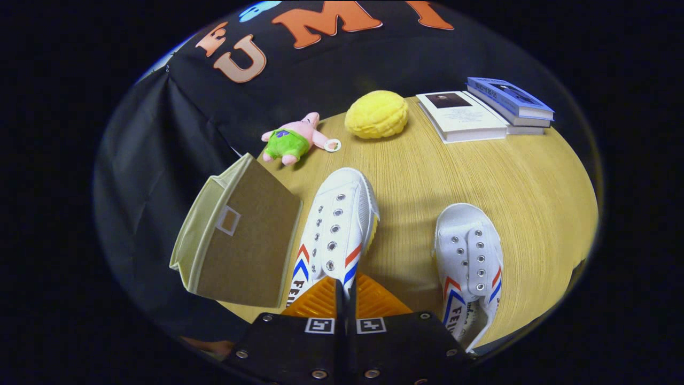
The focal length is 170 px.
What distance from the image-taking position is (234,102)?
63.1 centimetres

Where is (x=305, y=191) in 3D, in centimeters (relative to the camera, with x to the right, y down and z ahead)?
(-9.6, -2.1, 39.7)

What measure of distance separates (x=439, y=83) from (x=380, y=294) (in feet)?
2.587

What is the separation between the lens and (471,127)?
266 millimetres

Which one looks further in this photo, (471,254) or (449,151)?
(449,151)

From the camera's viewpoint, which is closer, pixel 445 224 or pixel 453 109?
pixel 445 224

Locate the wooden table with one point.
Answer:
(481, 171)

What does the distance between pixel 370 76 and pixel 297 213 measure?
635 mm

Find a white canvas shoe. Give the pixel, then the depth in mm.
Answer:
(339, 224), 147 mm

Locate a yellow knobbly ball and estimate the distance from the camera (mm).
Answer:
(377,114), 333 mm

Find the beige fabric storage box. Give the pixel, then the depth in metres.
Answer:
(238,235), 0.202 metres

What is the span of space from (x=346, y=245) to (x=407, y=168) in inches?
9.55

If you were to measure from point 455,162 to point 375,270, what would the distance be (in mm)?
257

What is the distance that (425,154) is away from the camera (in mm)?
315

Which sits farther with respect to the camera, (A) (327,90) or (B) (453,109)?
(A) (327,90)

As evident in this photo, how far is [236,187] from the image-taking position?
0.702 ft

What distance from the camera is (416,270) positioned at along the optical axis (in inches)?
8.00

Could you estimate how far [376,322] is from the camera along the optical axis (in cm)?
6.3

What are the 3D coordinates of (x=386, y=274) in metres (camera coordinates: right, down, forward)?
(0.054, 0.118, 0.216)

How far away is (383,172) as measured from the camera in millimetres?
333

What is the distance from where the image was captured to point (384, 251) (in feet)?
0.789
